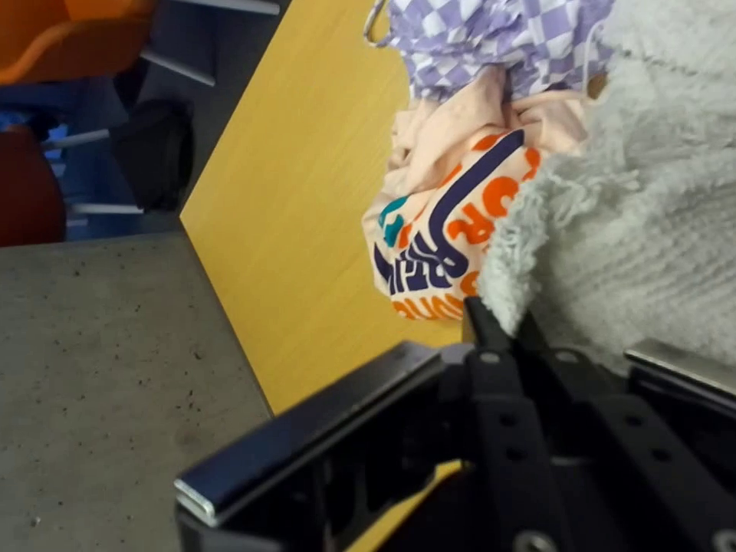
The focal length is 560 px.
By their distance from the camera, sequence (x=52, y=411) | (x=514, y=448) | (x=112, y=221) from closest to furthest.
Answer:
1. (x=514, y=448)
2. (x=52, y=411)
3. (x=112, y=221)

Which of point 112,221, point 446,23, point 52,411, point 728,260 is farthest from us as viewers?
point 112,221

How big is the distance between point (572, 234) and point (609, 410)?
0.064 meters

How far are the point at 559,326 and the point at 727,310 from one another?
0.134 ft

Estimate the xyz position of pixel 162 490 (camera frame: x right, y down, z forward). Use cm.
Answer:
(-20.9, 22.0, 58.9)

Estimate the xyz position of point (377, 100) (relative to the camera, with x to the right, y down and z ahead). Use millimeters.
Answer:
(9, -163, 522)

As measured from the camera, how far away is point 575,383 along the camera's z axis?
0.378 ft

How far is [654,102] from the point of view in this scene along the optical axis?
0.499ft

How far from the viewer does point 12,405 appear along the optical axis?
22.47 inches

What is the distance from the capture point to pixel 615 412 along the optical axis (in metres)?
0.098

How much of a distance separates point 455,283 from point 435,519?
319 millimetres

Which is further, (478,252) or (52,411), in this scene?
(52,411)

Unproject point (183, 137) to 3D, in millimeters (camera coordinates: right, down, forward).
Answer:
(-710, -536, 2225)

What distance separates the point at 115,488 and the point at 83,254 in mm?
295

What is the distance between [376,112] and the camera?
1.720 ft

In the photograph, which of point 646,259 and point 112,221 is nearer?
point 646,259

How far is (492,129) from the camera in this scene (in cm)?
36.3

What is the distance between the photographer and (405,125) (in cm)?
44.6

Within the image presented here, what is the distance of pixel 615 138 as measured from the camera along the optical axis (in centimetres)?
15.2

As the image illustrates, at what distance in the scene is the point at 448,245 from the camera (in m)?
0.378

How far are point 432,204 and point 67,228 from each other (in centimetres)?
249.3

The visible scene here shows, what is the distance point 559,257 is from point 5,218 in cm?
238.6

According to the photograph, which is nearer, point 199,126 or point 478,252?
point 478,252
